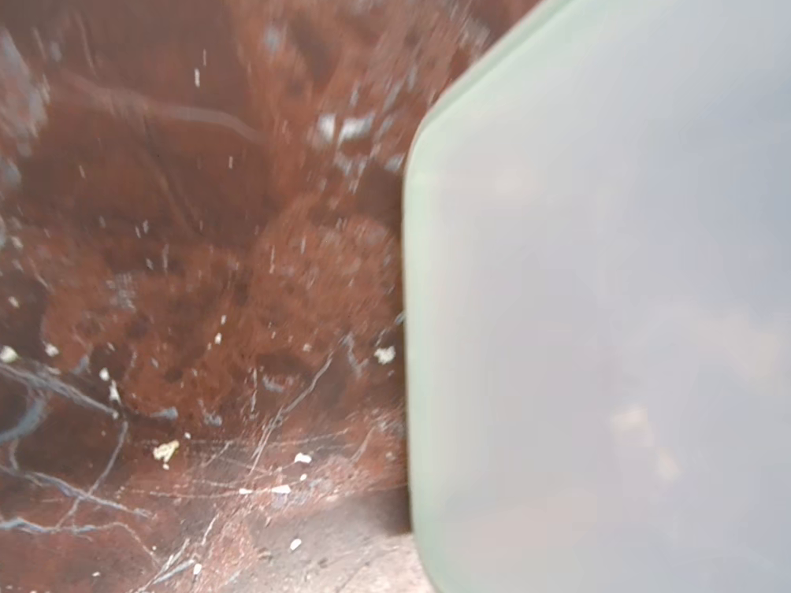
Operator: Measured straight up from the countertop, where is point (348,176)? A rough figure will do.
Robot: 0 mm
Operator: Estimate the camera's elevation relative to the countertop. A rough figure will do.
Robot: 169 mm
